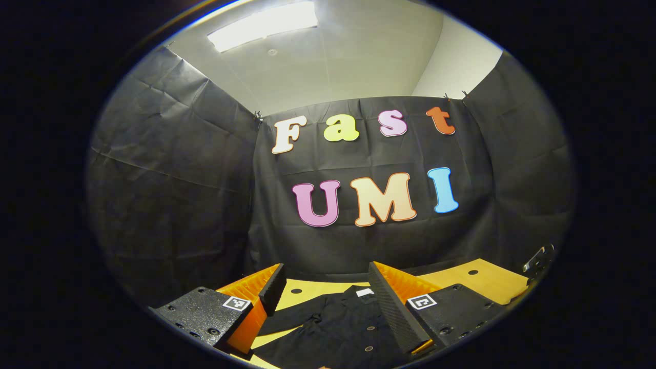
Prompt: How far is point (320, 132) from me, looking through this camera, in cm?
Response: approx. 101.2cm

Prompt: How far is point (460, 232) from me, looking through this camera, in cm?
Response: approx. 63.5cm

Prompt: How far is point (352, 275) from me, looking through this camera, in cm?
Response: approx. 78.5cm

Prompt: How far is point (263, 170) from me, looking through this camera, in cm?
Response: approx. 108.2cm

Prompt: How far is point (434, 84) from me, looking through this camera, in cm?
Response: approx. 121.6cm

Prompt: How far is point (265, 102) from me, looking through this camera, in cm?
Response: approx. 215.3cm

